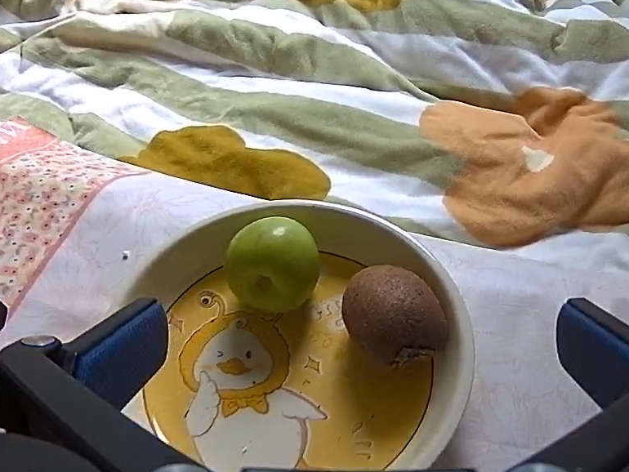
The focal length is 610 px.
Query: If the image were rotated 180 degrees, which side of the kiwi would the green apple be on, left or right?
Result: right
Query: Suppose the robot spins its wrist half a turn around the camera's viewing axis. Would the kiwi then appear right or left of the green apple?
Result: left
